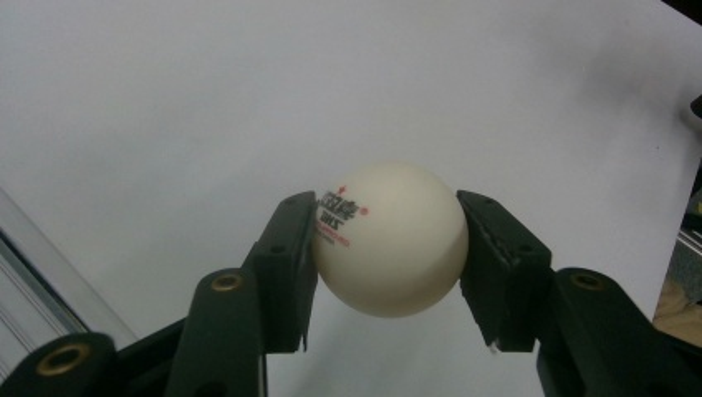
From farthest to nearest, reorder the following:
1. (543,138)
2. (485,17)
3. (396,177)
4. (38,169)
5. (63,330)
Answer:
1. (485,17)
2. (543,138)
3. (38,169)
4. (63,330)
5. (396,177)

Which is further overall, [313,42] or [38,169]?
[313,42]

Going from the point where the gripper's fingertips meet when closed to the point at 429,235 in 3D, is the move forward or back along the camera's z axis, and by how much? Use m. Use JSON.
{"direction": "back", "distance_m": 0.043}

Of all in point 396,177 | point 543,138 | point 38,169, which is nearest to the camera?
point 396,177

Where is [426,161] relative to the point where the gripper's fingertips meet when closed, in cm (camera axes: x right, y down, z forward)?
(3.9, -3.2, 11.9)

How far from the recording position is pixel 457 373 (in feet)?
0.578

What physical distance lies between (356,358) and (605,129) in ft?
0.875

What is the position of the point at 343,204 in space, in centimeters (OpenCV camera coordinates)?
(-0.2, 0.1, 7.5)

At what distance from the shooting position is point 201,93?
22.0 centimetres

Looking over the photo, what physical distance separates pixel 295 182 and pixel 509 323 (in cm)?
15.6

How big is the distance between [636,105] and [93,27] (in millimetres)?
421

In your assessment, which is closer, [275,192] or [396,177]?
[396,177]

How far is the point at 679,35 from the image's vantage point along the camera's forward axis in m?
0.380

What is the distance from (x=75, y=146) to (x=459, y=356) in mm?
227

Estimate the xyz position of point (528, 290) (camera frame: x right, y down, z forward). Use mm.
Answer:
(31, 16, 62)

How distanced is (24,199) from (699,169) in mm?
462

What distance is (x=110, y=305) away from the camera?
157 millimetres

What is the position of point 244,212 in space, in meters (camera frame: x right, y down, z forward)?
(-0.057, 0.007, 0.191)

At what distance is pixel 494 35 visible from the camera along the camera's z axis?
31.2 cm

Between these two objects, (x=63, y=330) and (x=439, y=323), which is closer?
(x=63, y=330)

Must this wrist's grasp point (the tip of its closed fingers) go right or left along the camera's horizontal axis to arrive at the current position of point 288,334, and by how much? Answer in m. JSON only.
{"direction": "left", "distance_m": 0.023}

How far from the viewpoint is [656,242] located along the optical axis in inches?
9.60

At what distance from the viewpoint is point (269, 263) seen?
74mm

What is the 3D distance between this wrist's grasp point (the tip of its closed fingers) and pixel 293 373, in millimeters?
93

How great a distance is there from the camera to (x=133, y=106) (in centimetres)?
20.6

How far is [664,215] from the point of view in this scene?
0.843 ft

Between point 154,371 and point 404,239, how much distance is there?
0.166 ft
